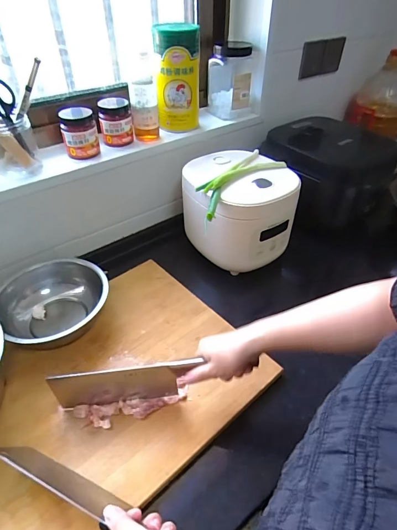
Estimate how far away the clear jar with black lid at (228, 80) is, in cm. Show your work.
Opposite edges: (232, 41), (230, 120)
Real size ≈ 20.0 cm
Size in the image = sqrt((232 - 230)^2 + (120 - 41)^2) = 79 px
Focal length ≈ 340 px
Depth = focal length * real size / size in the image = 340 * 20.0 / 79 = 86.1 cm
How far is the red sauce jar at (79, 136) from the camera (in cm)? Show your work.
Opposite edges: (74, 106), (85, 159)
Real size ≈ 11.1 cm
Size in the image = sqrt((85 - 74)^2 + (159 - 106)^2) = 54 px
Depth = focal length * real size / size in the image = 340 * 11.1 / 54 = 69.9 cm
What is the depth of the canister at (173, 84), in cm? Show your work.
Opposite edges: (176, 22), (175, 132)
Real size ≈ 24.7 cm
Size in the image = sqrt((176 - 175)^2 + (132 - 22)^2) = 110 px
Depth = focal length * real size / size in the image = 340 * 24.7 / 110 = 76.3 cm
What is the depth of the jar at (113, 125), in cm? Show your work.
Opposite edges: (112, 97), (119, 147)
Real size ≈ 11.0 cm
Size in the image = sqrt((119 - 112)^2 + (147 - 97)^2) = 50 px
Depth = focal length * real size / size in the image = 340 * 11.0 / 50 = 74.8 cm
